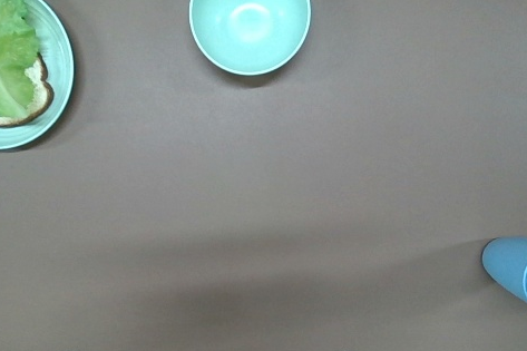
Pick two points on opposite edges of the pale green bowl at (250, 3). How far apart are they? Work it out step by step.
Physical size ≈ 13.6 cm
Edge pixels: (189, 12), (310, 12)
Size in pixels = 310 - 189 = 121 px
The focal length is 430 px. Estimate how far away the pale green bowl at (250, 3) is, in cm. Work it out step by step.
Distance from the camera = focal length * physical size / size in pixels = 430 * 13.6 / 121 = 48.3 cm
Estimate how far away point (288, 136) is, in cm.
54.9
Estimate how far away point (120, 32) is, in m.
0.531
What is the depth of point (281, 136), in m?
0.548
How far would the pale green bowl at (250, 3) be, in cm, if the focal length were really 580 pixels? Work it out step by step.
Distance from the camera = focal length * physical size / size in pixels = 580 * 13.6 / 121 = 65.2 cm
